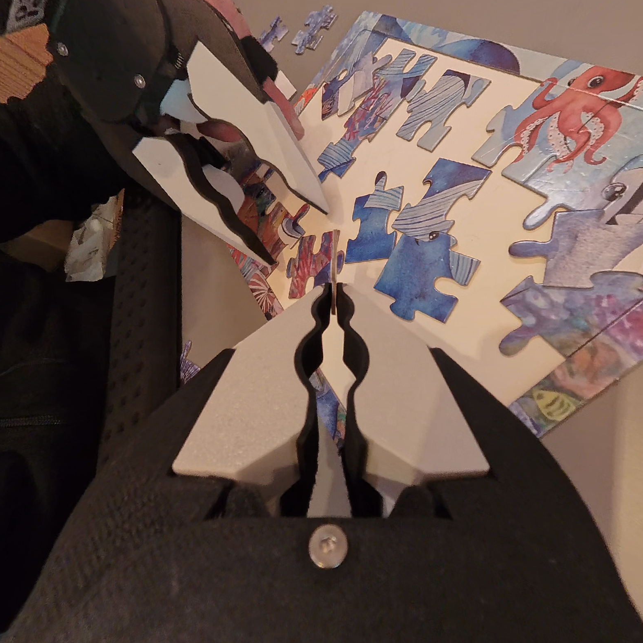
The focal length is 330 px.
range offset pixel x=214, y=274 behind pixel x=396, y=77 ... 0.07 meters
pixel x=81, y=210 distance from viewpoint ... 0.41 meters
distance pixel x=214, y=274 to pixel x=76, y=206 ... 0.24 meters
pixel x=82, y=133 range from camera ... 0.33 meters
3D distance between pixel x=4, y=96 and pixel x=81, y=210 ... 0.45 meters
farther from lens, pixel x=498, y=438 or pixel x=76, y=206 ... pixel x=76, y=206
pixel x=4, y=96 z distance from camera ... 0.62 meters
